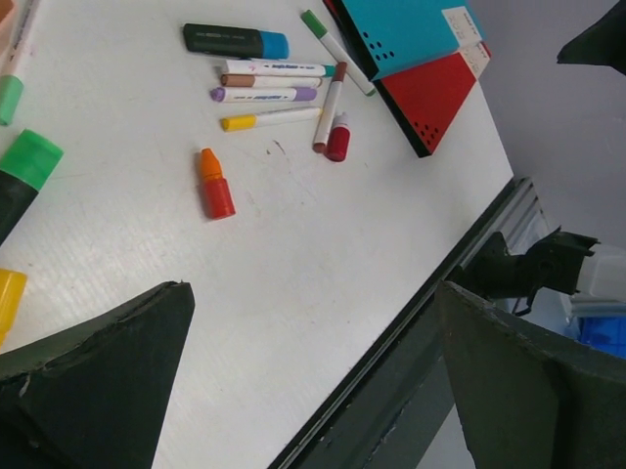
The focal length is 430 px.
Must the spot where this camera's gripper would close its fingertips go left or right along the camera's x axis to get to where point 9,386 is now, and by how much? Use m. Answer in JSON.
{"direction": "left", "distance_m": 0.044}

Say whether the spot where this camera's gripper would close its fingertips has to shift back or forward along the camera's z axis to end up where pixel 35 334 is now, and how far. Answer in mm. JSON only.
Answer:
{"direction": "forward", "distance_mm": 113}

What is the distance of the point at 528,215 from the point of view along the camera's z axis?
2.623 ft

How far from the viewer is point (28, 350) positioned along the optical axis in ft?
0.277

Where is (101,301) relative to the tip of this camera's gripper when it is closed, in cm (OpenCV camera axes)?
(-14.4, 2.6, 14.1)

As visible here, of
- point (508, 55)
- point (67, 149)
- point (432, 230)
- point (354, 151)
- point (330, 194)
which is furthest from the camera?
point (508, 55)

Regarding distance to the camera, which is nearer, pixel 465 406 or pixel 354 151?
pixel 465 406

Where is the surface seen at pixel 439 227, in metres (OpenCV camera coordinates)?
(0.175, -0.010, 0.588)

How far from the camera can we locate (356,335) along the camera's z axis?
0.450 meters

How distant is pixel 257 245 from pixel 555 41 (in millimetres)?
659

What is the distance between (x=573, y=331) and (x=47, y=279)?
36.29 inches

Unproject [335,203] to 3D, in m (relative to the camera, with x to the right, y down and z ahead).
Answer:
(0.025, -0.033, 0.459)

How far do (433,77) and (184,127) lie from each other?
0.397 meters

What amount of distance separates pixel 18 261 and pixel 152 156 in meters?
0.119

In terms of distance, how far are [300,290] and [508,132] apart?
2.065 feet

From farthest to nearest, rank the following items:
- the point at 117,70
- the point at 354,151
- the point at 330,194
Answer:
1. the point at 354,151
2. the point at 330,194
3. the point at 117,70

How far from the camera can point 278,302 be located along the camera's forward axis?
0.388 metres

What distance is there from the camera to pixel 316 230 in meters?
0.433

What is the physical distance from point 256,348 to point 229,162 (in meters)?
0.164

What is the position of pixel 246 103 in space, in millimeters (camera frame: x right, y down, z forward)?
(-62, -123, 399)

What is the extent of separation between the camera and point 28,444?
0.067 metres

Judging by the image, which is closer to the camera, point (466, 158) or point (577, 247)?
point (577, 247)

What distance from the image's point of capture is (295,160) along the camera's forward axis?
430mm

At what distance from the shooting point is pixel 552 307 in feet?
2.606

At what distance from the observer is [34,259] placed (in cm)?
26.8

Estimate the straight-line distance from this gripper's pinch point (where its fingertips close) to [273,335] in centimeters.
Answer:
24.3
